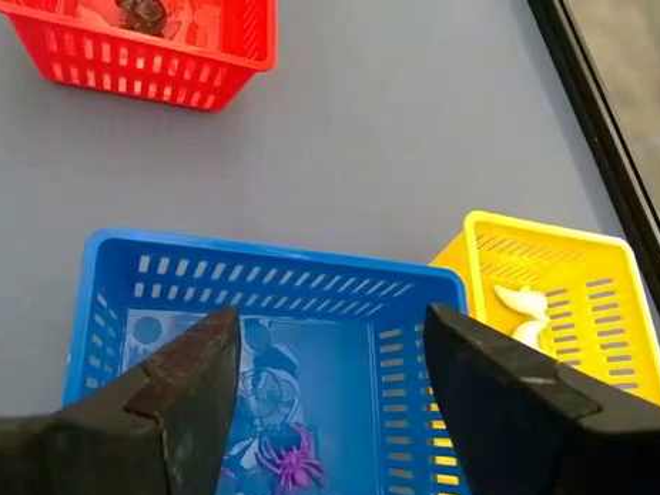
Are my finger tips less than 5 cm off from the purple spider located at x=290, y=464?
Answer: No.
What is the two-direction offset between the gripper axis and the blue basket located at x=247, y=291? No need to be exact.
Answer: In the end effector's frame, pointing the fingers straight at the blue basket located at x=247, y=291 calls for a shift of 3 cm left and 3 cm down.
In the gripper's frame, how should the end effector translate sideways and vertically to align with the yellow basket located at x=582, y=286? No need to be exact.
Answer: The in-plane displacement from the gripper axis to the yellow basket located at x=582, y=286 amounts to 16 cm right and 6 cm down.
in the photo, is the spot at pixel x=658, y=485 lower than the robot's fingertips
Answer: Yes.
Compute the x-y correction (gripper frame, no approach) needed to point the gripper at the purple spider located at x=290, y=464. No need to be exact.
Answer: The sideways and vertical offset from the gripper's axis to the purple spider located at x=290, y=464 is 1 cm left and 10 cm down.
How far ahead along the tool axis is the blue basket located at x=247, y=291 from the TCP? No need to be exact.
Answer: The gripper's remaining advance to be level with the blue basket located at x=247, y=291 is 9 cm.
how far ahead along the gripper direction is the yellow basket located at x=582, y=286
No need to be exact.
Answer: The remaining forward travel before the fingers are even with the yellow basket located at x=582, y=286 is 15 cm.
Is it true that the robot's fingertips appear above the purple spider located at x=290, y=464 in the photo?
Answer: Yes.
